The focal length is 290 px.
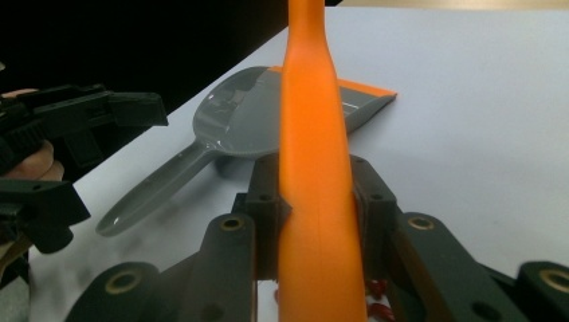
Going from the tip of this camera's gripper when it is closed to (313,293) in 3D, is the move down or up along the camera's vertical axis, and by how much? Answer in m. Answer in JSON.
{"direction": "down", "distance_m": 0.024}

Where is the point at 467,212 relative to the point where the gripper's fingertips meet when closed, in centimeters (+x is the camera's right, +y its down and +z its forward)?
(9.8, 2.4, 5.6)

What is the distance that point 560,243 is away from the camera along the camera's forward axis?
0.14 meters

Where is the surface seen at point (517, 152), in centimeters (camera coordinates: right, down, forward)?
(14.7, -0.5, 18.3)

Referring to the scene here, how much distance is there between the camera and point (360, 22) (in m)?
0.39

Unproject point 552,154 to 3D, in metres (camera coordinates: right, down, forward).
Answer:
(0.161, -0.003, 0.174)

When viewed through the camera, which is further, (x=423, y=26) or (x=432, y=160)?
(x=423, y=26)

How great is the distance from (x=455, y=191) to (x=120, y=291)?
7.32 inches

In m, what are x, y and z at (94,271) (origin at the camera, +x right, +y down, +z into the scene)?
(-0.159, 0.094, 0.243)

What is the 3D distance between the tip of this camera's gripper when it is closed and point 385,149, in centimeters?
13.1

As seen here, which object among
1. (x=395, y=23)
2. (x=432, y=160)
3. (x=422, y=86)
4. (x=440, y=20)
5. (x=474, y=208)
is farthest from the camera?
(x=395, y=23)

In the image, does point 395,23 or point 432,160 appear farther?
point 395,23

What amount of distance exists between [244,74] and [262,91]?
35 mm

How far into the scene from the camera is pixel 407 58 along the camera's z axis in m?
0.29

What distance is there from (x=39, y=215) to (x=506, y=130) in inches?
10.56

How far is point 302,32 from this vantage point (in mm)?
88

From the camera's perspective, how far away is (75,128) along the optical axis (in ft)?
0.65

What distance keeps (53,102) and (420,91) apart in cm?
28.4

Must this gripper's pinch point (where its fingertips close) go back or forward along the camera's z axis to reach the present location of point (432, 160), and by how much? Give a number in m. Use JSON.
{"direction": "forward", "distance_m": 0.089}

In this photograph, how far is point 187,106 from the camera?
1.307 ft

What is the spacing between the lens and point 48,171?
202 mm

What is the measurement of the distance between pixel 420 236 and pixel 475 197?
0.454ft

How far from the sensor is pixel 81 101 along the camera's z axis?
0.20m

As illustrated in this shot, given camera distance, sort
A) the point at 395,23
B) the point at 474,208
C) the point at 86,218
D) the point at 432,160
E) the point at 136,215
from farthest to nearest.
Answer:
the point at 395,23 → the point at 136,215 → the point at 432,160 → the point at 474,208 → the point at 86,218

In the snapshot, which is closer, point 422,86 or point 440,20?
point 422,86

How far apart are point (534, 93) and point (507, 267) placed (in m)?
0.14

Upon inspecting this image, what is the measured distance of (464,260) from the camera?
0.05 meters
